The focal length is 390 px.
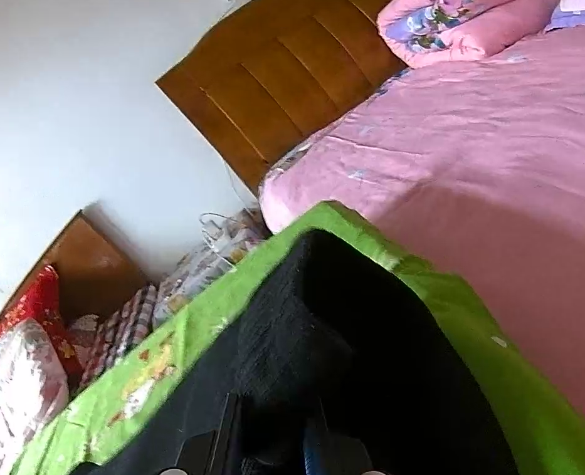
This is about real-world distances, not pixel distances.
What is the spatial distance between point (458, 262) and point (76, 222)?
61.86 inches

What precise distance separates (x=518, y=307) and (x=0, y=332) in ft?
6.45

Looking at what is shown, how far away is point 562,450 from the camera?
0.12m

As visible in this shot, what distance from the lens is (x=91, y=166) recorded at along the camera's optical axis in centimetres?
149.0

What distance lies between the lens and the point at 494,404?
162mm

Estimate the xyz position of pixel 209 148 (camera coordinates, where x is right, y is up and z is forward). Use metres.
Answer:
(-0.340, 0.382, 1.572)

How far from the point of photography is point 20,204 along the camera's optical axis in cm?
145.2

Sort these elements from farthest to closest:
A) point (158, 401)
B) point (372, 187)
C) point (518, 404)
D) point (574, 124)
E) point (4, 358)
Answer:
point (4, 358) → point (372, 187) → point (574, 124) → point (158, 401) → point (518, 404)

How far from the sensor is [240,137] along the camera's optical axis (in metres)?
1.44

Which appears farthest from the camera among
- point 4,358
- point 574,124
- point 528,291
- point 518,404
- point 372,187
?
point 4,358

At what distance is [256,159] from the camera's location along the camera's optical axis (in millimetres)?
1464

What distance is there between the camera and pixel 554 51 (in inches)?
27.24

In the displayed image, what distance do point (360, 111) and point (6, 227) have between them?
1602 mm

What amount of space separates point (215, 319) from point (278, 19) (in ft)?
4.34

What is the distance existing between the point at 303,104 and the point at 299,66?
6.14 inches

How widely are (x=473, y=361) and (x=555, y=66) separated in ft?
2.56

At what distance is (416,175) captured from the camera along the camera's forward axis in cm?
63.8

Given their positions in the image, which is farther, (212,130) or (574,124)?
(212,130)

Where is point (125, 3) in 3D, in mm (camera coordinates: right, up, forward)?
(-665, 1032, 1313)

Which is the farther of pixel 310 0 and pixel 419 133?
pixel 310 0

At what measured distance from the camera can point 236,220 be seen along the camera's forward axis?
5.028 feet

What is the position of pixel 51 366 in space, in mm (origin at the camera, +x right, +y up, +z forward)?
(-891, -441, 1171)

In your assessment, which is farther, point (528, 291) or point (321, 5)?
point (321, 5)
